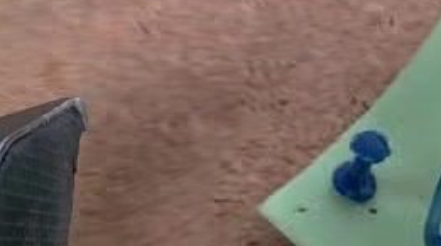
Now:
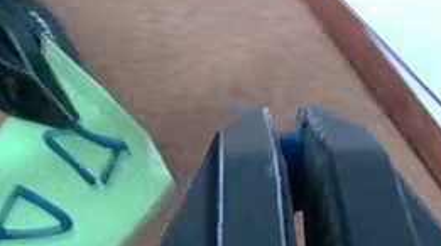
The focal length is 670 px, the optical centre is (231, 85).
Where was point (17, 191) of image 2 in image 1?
moved
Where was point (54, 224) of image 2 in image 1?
moved
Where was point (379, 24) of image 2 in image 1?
out of view
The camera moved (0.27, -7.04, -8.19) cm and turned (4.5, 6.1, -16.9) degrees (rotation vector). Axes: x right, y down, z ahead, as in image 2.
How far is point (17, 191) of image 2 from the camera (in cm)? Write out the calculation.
Match in image 1: it moved, so can't triangulate
Estimated depth ≈ 18.4 cm
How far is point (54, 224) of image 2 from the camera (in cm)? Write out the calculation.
Match in image 1: it moved, so can't triangulate
Estimated depth ≈ 18.0 cm
